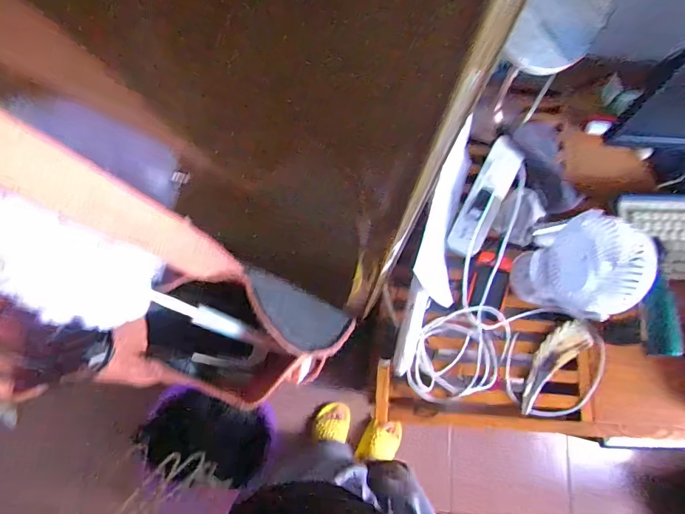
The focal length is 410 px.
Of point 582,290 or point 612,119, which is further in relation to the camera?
point 612,119

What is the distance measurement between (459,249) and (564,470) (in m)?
1.066

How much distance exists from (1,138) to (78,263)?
124 millimetres

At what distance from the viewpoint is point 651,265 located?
559 millimetres

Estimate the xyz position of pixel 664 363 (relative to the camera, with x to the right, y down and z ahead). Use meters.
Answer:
(0.695, 0.230, 0.865)

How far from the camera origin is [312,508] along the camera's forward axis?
0.558 metres

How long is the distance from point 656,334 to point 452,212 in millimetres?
428

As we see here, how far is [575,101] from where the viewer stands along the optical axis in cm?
83.4

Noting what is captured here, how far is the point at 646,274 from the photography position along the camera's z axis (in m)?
0.559

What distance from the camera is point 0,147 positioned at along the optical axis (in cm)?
15.8

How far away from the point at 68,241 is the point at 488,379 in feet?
2.141

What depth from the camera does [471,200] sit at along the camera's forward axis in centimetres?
75.7

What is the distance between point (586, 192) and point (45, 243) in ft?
2.870

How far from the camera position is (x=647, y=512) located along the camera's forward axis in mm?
1049

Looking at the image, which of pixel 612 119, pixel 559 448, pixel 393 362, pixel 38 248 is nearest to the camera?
pixel 38 248

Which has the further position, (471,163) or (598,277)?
(471,163)

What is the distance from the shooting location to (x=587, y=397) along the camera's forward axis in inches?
26.94

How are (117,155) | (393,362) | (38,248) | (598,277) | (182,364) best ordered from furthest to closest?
(393,362)
(598,277)
(182,364)
(117,155)
(38,248)

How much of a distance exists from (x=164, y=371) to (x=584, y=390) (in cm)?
68.5

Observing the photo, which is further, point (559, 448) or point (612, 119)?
point (559, 448)

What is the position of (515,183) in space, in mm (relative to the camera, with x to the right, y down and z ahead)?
(326, -137, 773)

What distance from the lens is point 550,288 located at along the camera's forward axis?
26.93 inches

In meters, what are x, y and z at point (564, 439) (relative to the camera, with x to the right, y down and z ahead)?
(0.713, 0.585, 1.285)
